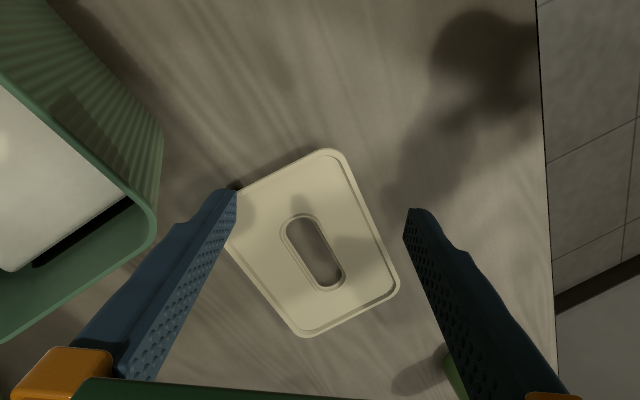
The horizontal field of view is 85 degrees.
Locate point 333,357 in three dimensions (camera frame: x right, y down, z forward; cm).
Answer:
(1.7, 20.3, 45.2)

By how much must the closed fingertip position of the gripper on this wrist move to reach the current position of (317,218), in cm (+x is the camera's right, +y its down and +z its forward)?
(-0.3, 1.0, 15.4)

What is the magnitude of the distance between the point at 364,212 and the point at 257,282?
0.12m

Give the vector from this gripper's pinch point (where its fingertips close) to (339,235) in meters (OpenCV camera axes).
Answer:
(0.018, 0.027, 0.170)

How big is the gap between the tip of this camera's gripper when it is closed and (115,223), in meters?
0.13

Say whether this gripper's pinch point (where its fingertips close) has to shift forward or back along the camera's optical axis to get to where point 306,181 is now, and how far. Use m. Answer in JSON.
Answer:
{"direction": "forward", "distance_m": 0.133}

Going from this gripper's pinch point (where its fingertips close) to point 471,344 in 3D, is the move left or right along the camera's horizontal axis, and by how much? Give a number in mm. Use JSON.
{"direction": "right", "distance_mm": 40}

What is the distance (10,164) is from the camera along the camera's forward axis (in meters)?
0.17

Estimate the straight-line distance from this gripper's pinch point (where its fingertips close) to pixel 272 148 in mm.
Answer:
140

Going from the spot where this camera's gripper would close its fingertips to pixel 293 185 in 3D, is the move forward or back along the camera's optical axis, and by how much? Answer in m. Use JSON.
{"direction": "forward", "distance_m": 0.132}

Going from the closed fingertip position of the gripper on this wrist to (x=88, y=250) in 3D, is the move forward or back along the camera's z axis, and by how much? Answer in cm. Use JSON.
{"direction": "forward", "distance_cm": 3.2}

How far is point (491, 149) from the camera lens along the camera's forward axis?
345 mm

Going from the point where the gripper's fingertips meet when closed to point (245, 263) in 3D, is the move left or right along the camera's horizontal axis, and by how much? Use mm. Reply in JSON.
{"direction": "left", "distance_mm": 70}

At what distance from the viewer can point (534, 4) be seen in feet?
0.93

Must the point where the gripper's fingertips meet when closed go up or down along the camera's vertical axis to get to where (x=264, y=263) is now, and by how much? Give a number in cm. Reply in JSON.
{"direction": "down", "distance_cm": 5.4}

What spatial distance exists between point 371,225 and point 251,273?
0.404 feet

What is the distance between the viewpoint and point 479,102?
1.036ft

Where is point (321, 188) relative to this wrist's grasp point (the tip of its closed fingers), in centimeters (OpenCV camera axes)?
(0.1, -1.7, 14.0)

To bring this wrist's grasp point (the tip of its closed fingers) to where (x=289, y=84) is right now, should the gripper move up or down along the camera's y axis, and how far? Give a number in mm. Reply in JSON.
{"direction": "up", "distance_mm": 96}

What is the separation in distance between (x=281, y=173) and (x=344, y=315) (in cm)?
19.6
